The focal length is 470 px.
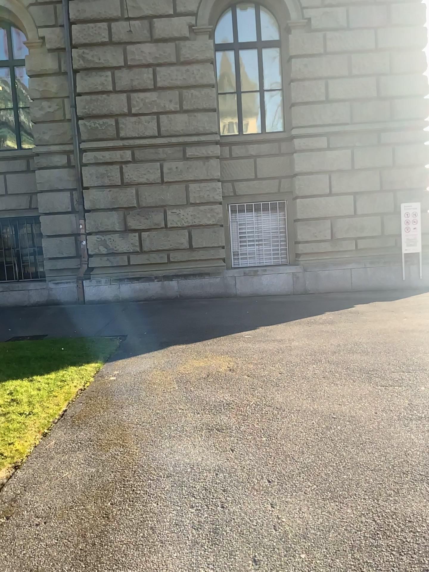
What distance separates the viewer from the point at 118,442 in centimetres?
333

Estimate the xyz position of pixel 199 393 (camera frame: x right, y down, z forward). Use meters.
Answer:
(-0.13, 1.03, 4.32)

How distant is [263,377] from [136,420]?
1.46 metres

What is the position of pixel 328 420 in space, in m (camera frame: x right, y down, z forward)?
(0.86, 1.05, 3.53)

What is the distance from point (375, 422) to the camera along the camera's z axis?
345 centimetres

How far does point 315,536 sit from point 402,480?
2.39ft

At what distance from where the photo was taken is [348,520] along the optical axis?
2340 mm

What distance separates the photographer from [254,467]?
288cm

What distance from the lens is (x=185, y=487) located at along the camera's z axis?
2.70 metres

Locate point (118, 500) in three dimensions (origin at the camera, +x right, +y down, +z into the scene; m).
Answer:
(-0.52, 1.21, 2.60)

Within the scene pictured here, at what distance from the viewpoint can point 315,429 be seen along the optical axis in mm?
3389

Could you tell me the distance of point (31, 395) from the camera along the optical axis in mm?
4355

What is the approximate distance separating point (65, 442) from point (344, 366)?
9.25 ft

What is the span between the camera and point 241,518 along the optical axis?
7.87 feet

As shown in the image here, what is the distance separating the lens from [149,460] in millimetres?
3039
